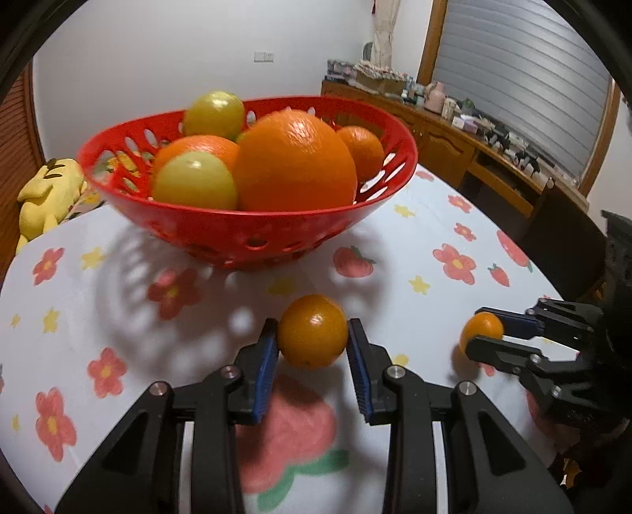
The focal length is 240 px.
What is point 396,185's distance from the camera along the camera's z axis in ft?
0.394

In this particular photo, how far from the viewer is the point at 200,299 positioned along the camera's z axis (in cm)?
15.5

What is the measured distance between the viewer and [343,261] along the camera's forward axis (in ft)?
0.658

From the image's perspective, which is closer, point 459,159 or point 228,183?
point 228,183

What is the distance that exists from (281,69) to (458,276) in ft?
7.193

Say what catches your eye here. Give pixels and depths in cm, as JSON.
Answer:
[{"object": "red basket", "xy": [245, 233], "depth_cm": 9.3}]

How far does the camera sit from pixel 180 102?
4.481 ft

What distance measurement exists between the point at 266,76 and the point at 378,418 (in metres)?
2.242

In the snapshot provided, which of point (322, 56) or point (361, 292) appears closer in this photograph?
point (361, 292)

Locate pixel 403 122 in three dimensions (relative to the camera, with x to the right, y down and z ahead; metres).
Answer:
(0.590, -0.925, 1.340)

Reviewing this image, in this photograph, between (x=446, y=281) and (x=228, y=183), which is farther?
(x=446, y=281)

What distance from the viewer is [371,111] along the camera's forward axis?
0.199 metres

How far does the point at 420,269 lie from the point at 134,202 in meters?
0.215

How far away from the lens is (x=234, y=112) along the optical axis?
18.5cm

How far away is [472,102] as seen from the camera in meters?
1.095

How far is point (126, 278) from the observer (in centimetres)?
15.2

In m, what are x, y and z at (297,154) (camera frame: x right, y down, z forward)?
(-0.009, -0.056, 0.117)

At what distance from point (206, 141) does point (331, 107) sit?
5.81 inches
